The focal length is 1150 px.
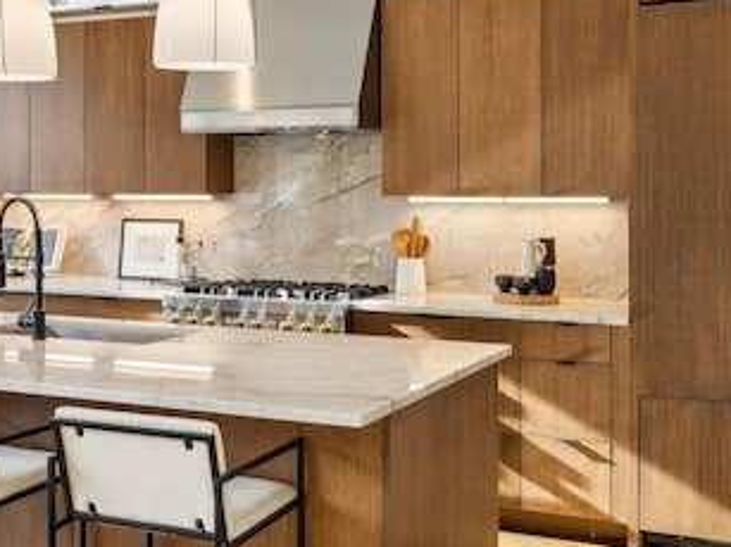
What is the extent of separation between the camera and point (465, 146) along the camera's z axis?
5.03m

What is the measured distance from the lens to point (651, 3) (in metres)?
4.41

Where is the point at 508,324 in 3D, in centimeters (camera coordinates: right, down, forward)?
(57, 20, 471)

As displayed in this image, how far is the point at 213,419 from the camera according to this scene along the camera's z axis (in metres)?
3.05

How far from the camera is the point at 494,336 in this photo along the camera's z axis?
4.73 meters

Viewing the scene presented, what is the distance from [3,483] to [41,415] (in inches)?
15.7

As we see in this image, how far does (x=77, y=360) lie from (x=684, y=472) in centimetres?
241

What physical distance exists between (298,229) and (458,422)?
2.57m

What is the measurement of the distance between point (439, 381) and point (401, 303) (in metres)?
1.92

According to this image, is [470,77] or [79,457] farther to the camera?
[470,77]

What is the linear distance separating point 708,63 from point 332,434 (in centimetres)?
231

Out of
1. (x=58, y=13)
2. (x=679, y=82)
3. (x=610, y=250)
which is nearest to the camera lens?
(x=679, y=82)

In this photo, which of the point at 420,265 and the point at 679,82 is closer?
the point at 679,82

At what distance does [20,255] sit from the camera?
20.6 feet

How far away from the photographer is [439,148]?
508 centimetres

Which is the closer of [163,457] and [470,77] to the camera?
[163,457]

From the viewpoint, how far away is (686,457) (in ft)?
14.7

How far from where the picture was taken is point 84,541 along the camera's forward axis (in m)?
2.98

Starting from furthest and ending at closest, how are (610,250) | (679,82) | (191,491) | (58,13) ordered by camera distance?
(58,13) > (610,250) > (679,82) > (191,491)

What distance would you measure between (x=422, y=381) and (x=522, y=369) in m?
1.86

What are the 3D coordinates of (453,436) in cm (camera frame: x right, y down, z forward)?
(24, 45, 327)

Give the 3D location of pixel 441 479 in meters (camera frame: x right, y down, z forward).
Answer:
(0.20, 0.55, 3.18)

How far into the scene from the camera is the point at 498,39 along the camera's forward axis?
4933 mm
